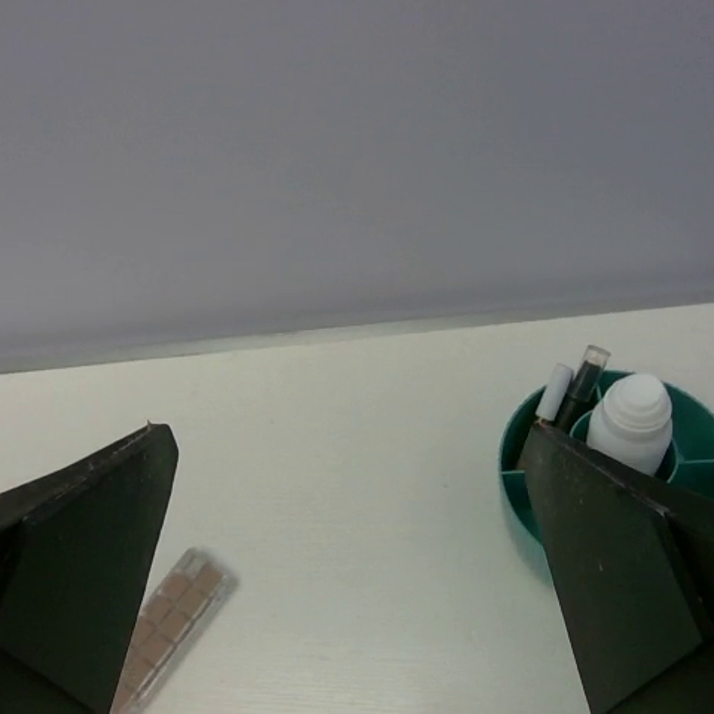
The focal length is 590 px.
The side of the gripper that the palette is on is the left.
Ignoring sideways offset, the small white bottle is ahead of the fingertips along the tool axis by 9.5 centimetres.
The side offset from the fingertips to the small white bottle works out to 15.1 centimetres to the right.
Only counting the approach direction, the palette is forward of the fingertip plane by 5.7 centimetres.
